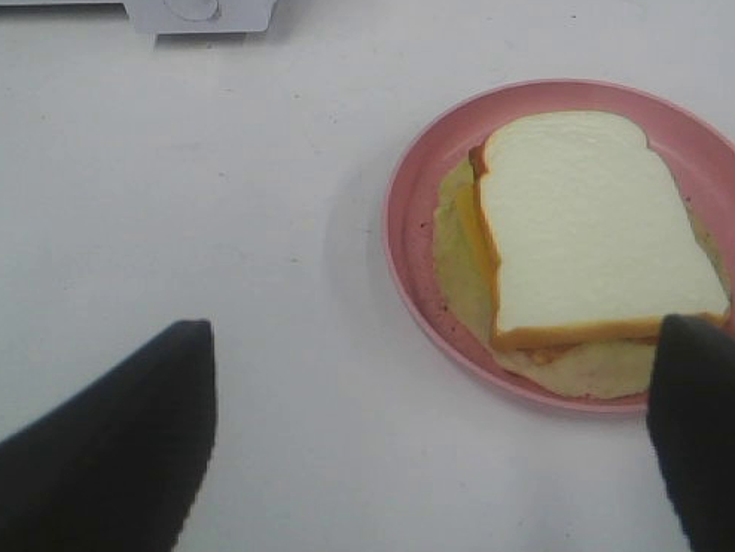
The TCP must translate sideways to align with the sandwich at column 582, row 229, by 7.8 cm to the right.
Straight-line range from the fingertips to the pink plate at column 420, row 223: 30.2 cm.
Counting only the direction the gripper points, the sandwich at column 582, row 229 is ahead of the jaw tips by 22.6 cm.
